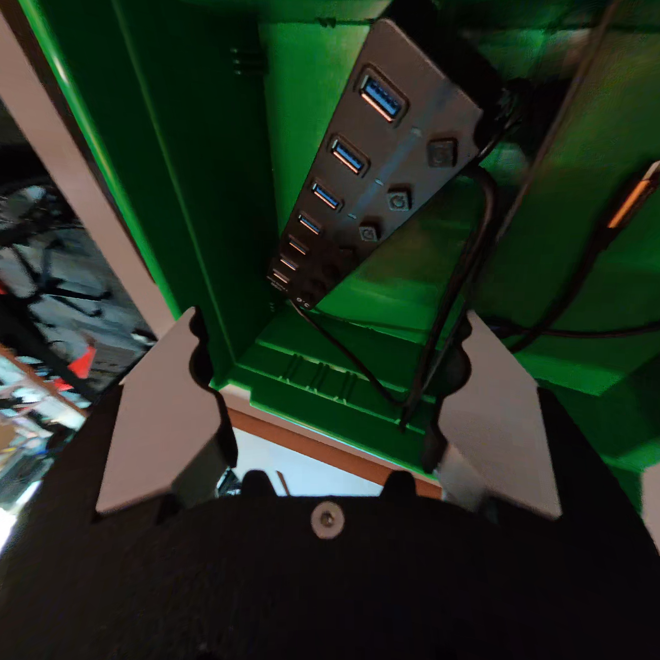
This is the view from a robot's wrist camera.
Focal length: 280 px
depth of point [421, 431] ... 19.1 centimeters
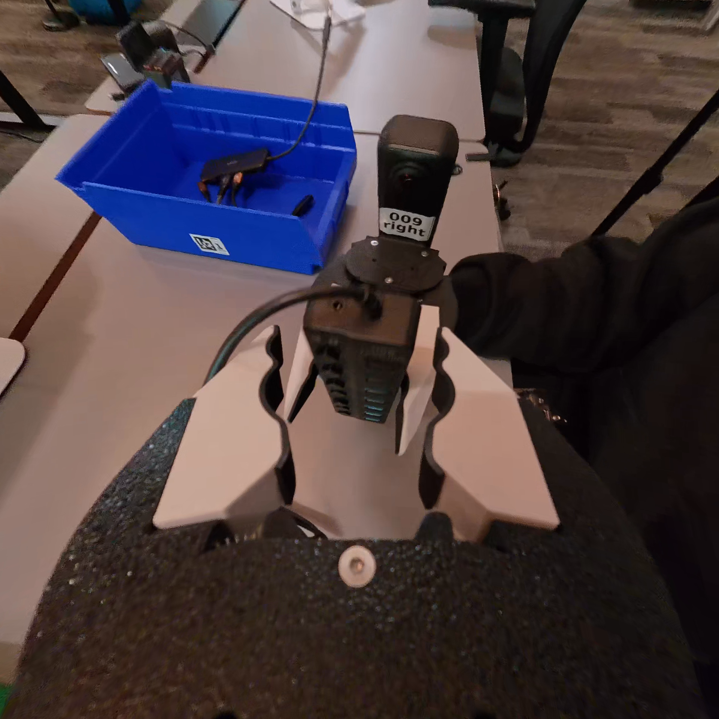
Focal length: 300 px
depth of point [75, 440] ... 31.5 centimeters
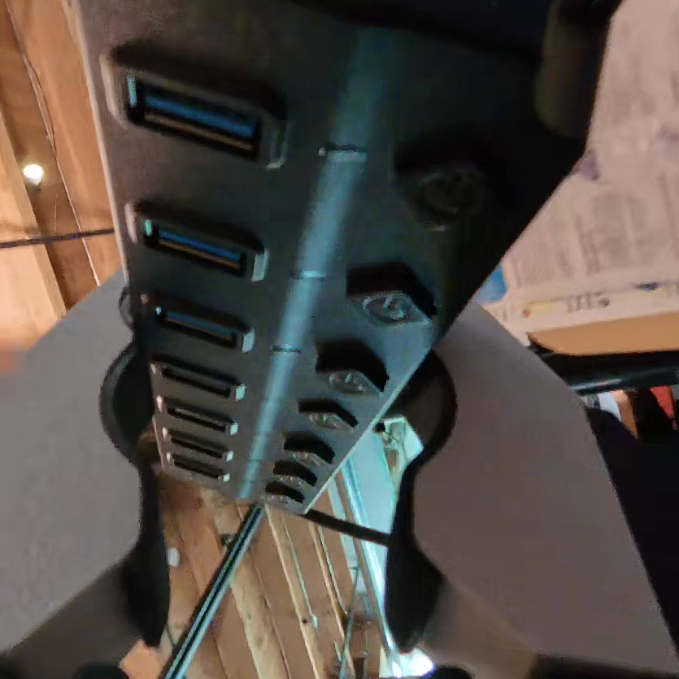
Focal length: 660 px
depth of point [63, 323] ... 10.6 centimeters
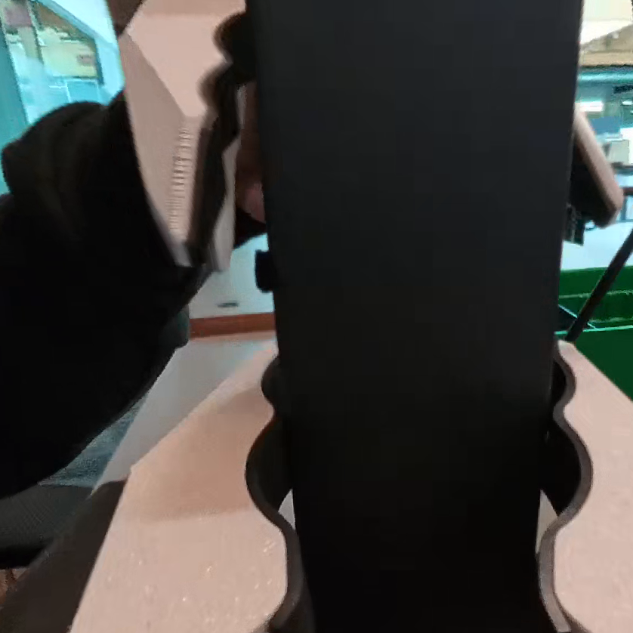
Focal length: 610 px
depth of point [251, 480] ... 9.2 centimeters
